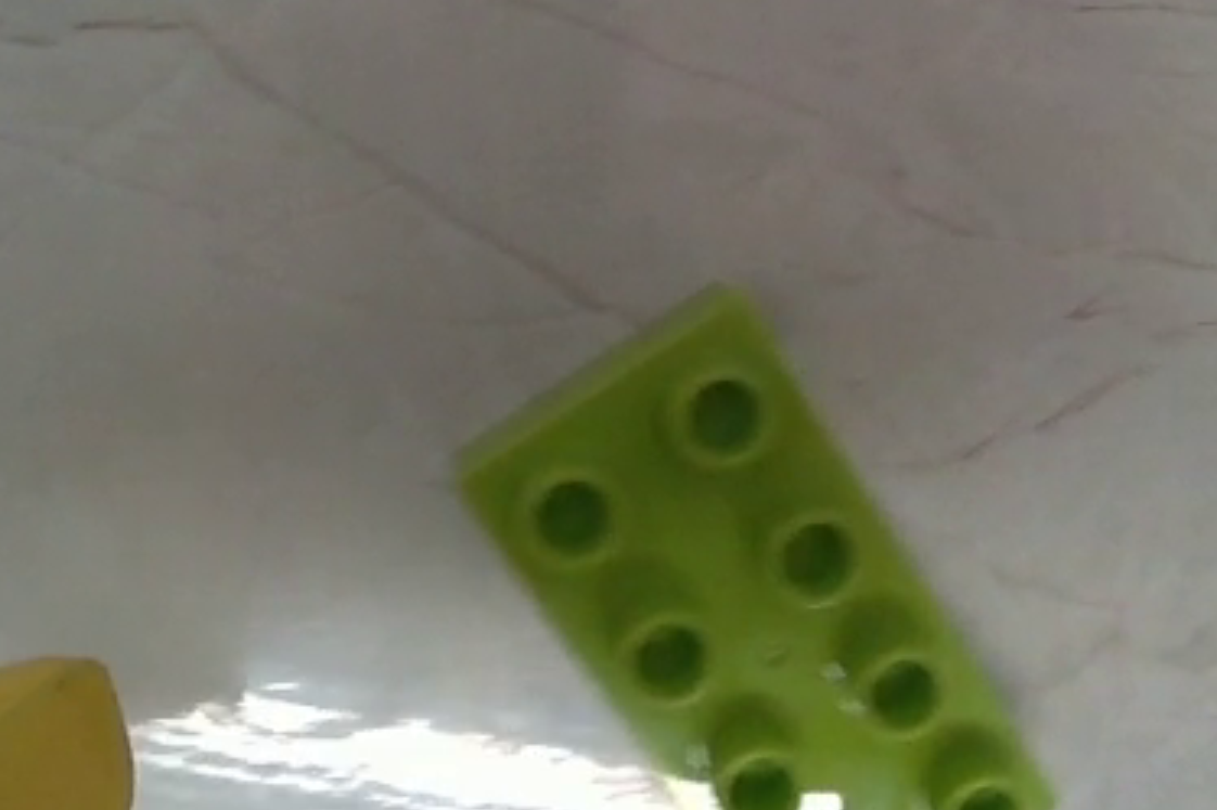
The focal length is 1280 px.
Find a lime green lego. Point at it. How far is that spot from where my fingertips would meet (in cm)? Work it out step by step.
Where the fingertips would meet: at (708, 725), depth ≈ 9.3 cm
Lime green lego: at (675, 505), depth ≈ 11.7 cm
Ahead = object depth - fingertip depth = 11.7 - 9.3 = 2.4 cm
Right of the fingertips ≈ -0.3 cm
Down from the fingertips ≈ -1.1 cm
Total distance = √(ahead² + right² + down²) = √(2.4² + (-0.3)² + (-1.1)²) = 2.7 cm
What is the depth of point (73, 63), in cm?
11.3
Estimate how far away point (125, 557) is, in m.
0.119
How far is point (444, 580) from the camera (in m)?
0.124
